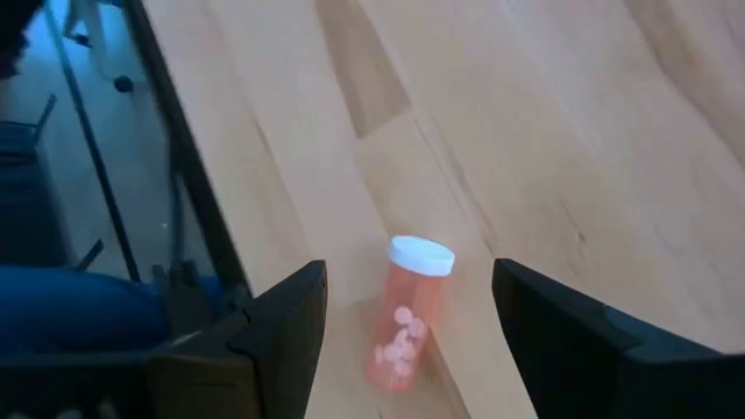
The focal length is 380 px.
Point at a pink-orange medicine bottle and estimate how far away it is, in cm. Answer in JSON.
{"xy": [423, 261], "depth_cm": 14.3}
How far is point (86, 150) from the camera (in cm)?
175.5
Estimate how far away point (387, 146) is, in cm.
17.4
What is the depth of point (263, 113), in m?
0.207
